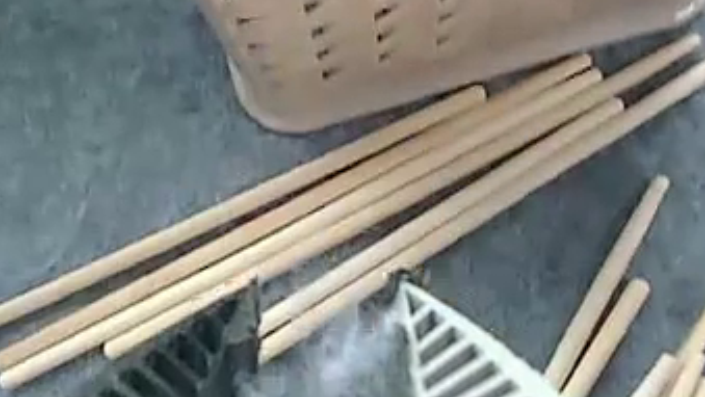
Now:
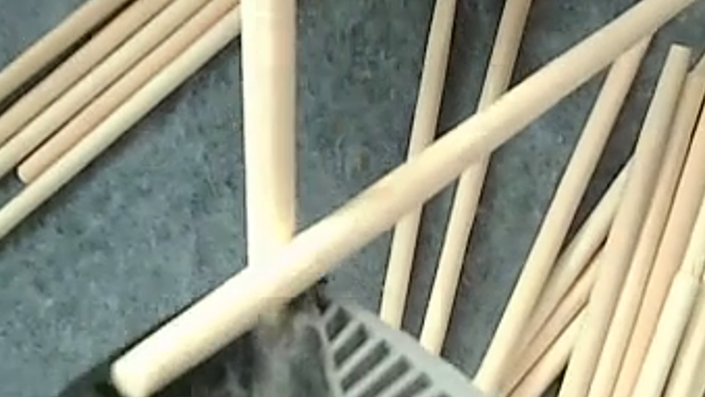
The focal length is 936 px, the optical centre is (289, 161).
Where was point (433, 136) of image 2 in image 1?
hidden
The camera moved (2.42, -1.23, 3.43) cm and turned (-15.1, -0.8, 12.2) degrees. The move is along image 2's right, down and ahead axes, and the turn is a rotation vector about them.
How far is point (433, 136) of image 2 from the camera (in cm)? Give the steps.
In image 1: hidden, so can't triangulate
Depth by eye ≈ 22.6 cm
